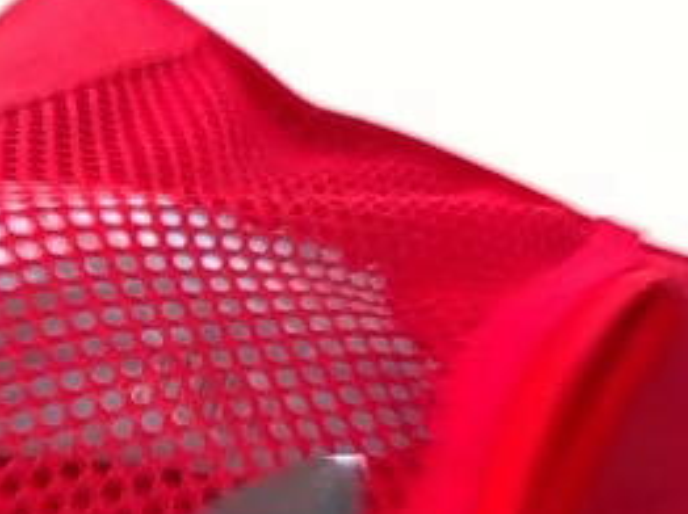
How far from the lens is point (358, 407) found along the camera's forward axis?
16.6cm

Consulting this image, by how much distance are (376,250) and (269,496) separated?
4.17 inches

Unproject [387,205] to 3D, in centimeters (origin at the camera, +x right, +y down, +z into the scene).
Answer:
(0.9, -0.9, 20.5)

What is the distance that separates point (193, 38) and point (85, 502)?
0.11 metres

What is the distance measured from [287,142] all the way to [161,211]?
0.04 metres

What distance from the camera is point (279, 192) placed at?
7.84 inches

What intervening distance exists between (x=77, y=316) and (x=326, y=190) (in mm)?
60

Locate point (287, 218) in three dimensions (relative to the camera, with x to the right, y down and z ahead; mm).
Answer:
(-10, -6, 191)

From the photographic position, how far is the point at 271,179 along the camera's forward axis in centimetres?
20.4

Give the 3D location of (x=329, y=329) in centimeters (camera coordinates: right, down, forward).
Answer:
(-0.2, 1.3, 17.7)

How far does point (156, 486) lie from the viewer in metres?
0.15

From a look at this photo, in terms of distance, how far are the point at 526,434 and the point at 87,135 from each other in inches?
3.90

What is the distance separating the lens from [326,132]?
0.717ft

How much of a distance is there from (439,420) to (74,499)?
0.06m

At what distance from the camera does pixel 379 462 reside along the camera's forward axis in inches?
6.22

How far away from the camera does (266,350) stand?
169 millimetres

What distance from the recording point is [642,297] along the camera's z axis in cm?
17.9

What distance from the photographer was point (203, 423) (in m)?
0.15
